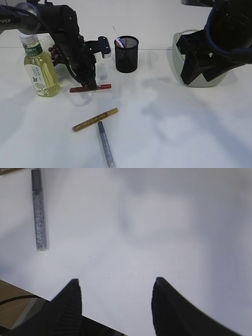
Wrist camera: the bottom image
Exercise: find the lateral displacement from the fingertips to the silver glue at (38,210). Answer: Left 0.12 m
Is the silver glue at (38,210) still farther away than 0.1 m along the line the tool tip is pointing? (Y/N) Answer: Y
